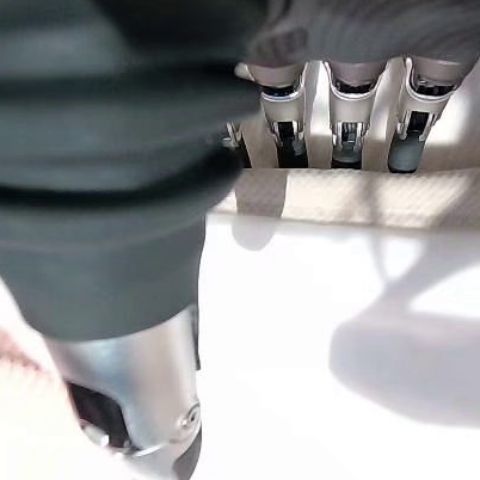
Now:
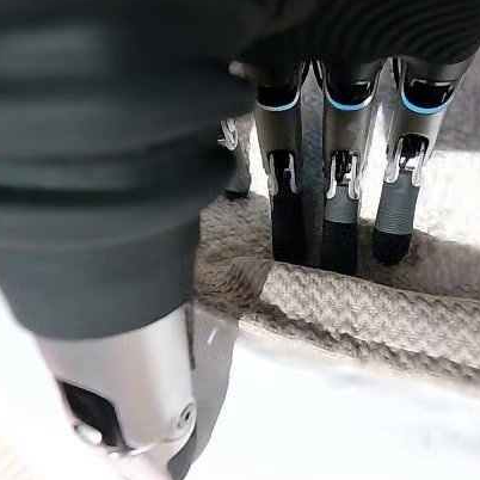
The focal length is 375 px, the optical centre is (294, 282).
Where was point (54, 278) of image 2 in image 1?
on the gripper
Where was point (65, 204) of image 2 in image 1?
on the gripper
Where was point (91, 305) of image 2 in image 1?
on the gripper
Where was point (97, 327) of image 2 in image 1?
on the gripper
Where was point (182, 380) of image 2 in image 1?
on the gripper
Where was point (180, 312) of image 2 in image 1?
on the gripper
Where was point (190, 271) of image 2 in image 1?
on the gripper
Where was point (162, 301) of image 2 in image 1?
on the gripper
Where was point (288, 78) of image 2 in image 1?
on the gripper
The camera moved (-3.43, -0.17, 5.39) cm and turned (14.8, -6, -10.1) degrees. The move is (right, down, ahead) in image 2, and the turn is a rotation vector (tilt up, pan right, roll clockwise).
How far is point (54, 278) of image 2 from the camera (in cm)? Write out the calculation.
Match in image 1: it moves with the camera, so can't triangulate
Depth by eye ≈ 6.0 cm
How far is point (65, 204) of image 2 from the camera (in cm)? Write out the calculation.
Match in image 1: it moves with the camera, so can't triangulate
Depth by eye ≈ 6.1 cm
